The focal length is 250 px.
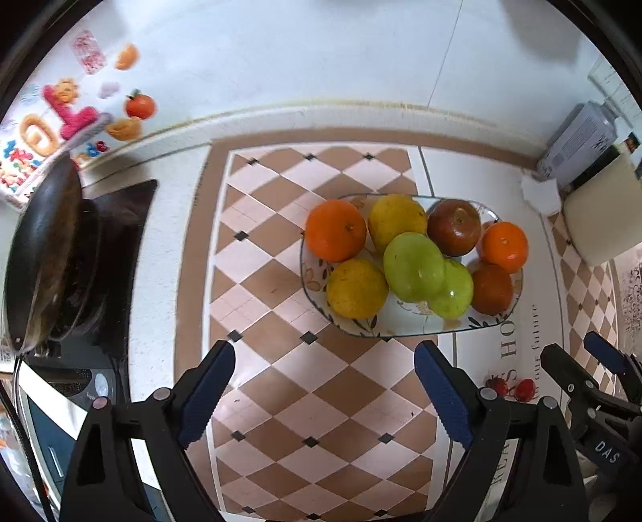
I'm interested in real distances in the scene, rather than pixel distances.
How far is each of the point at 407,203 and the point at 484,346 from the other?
0.646ft

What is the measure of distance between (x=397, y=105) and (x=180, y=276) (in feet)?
1.279

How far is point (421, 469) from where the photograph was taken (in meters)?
0.206

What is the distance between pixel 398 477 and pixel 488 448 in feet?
0.835

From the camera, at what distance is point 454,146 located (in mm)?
327

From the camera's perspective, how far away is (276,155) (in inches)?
12.69

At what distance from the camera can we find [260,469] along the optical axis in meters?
0.212

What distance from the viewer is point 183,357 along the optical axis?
0.818ft

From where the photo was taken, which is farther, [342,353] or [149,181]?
[149,181]

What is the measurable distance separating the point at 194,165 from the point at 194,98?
11.1 cm

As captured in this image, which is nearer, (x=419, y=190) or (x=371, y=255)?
(x=371, y=255)

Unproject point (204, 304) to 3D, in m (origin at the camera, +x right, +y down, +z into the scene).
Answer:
(-0.142, 0.038, 0.267)

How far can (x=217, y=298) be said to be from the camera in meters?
0.269

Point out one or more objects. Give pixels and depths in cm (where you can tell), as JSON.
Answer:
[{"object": "plate", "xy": [413, 331], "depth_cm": 22.9}, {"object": "checkered mat", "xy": [281, 400], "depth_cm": 23.7}, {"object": "dark pan", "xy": [43, 256]}]

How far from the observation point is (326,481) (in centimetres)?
20.7

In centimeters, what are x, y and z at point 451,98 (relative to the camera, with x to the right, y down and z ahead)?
(19.4, -26.3, 26.6)

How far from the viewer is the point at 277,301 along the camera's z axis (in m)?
0.267

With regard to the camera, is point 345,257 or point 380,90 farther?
point 380,90
